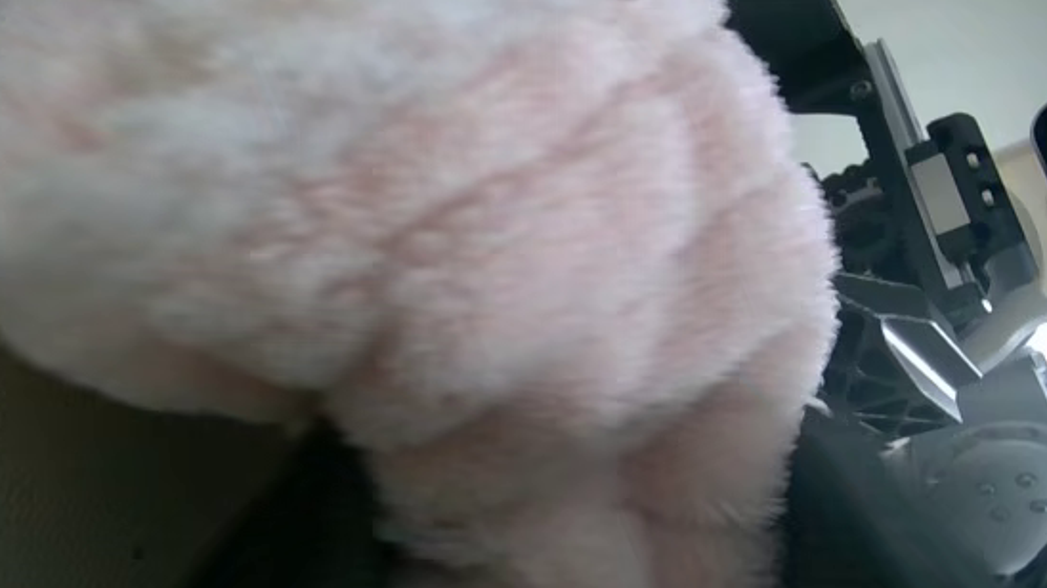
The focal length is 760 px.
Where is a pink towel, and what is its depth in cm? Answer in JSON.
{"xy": [463, 193], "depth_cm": 6.0}
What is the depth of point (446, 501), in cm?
7.0
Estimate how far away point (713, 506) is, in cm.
7.4
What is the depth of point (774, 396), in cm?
7.2
